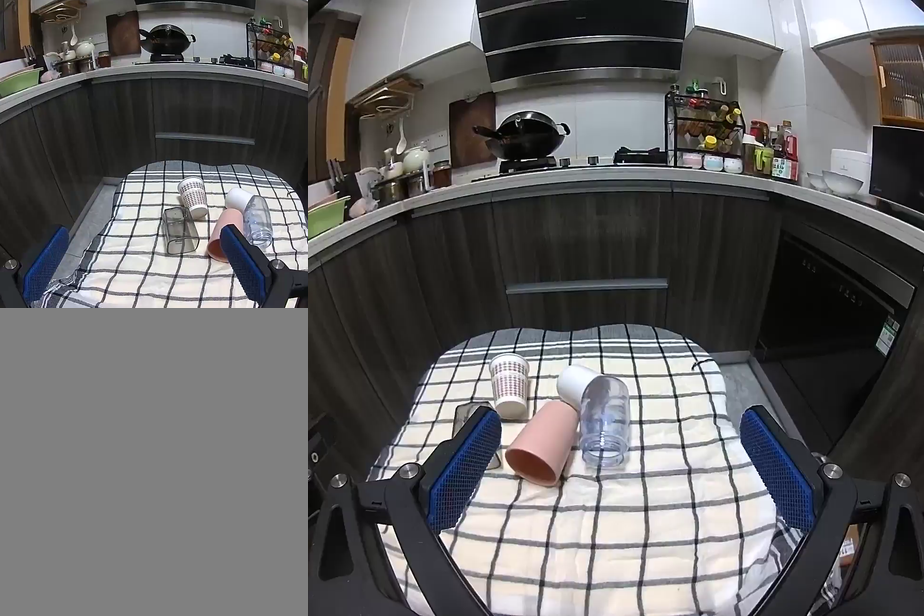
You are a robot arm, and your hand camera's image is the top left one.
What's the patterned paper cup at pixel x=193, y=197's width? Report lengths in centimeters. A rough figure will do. ~6 centimeters.
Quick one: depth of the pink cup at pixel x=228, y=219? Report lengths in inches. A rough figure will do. ~14 inches.
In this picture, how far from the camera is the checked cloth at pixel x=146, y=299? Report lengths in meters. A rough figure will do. ~0.28 meters.
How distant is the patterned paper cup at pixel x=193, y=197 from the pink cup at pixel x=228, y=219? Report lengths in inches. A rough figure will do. ~4 inches.
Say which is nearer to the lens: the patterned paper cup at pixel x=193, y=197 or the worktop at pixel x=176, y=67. The patterned paper cup.
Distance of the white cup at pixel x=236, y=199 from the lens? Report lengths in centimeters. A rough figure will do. ~41 centimeters.
